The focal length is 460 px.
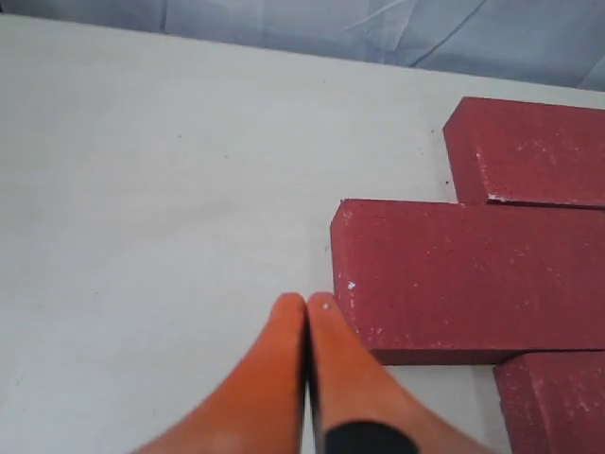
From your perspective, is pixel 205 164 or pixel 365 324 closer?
pixel 365 324

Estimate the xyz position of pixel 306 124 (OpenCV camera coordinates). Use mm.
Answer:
(6, -85, 484)

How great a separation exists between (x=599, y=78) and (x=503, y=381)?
16.66 inches

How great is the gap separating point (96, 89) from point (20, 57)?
0.272 feet

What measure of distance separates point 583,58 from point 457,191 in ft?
0.846

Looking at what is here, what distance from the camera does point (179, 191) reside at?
1.366ft

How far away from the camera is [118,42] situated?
19.53 inches

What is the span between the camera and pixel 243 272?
38.8 centimetres

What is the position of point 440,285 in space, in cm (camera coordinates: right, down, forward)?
(10.9, 6.2, 36.3)

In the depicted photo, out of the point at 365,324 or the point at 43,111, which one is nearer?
the point at 365,324

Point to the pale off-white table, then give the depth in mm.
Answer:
[143, 188], 411 mm

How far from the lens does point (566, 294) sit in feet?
1.241

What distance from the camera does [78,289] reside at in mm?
358

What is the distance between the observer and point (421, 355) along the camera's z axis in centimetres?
34.7

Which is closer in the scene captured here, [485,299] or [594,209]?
[485,299]

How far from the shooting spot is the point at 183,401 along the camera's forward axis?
1.081 feet

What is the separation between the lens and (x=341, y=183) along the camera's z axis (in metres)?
0.453

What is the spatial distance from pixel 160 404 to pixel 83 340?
0.073 metres
